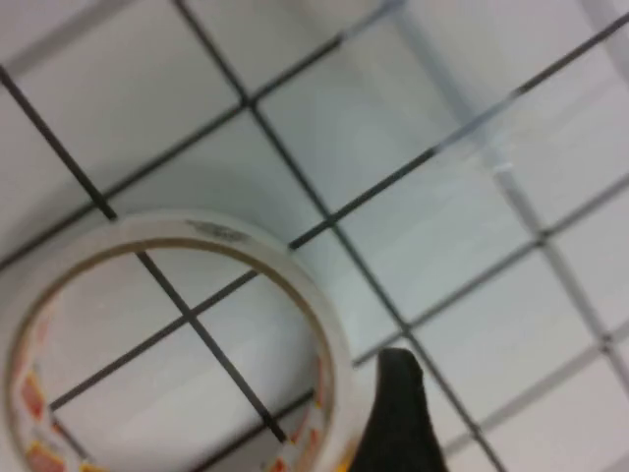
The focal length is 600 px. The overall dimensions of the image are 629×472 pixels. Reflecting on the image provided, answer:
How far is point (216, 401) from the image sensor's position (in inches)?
7.43

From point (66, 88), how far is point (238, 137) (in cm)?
5.1

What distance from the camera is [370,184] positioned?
18.8 cm

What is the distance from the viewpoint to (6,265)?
180 millimetres

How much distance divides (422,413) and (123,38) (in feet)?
0.47

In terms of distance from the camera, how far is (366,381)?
195mm

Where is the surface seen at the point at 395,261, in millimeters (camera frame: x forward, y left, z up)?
(191, -25, -6)

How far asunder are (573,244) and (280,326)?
0.327 ft

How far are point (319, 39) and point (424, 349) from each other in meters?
0.10

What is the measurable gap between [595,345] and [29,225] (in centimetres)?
18.4

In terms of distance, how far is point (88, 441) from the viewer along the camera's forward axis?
185mm

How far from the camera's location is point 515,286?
197mm

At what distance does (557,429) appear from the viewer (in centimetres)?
20.4

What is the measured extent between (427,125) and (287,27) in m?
0.05

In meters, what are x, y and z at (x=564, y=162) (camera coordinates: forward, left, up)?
(0.195, -0.080, 0.025)

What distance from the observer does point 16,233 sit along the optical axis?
6.97 inches

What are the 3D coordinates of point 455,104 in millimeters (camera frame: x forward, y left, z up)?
(189, -44, 43)

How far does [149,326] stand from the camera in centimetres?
18.4

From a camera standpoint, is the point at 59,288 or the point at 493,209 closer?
the point at 59,288

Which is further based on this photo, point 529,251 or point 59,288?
point 529,251
